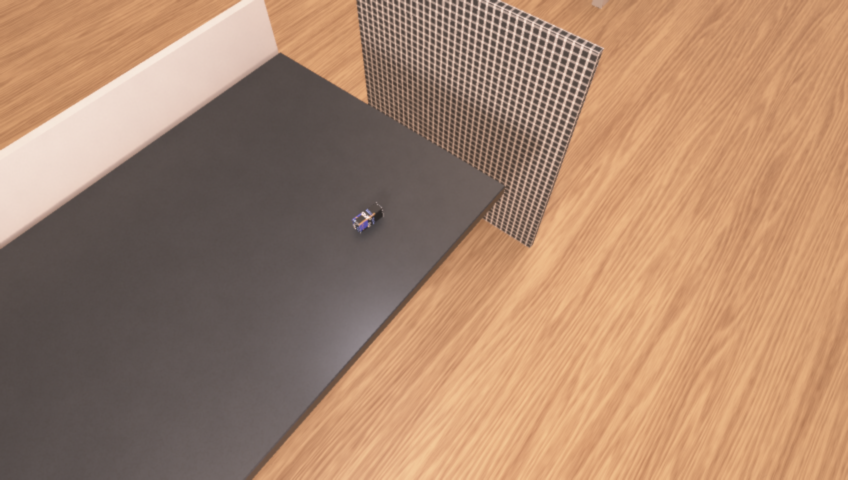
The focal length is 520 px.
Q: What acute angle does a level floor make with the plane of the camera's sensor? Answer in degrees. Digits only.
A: 32
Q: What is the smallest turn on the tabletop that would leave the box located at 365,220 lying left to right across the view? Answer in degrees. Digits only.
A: 43
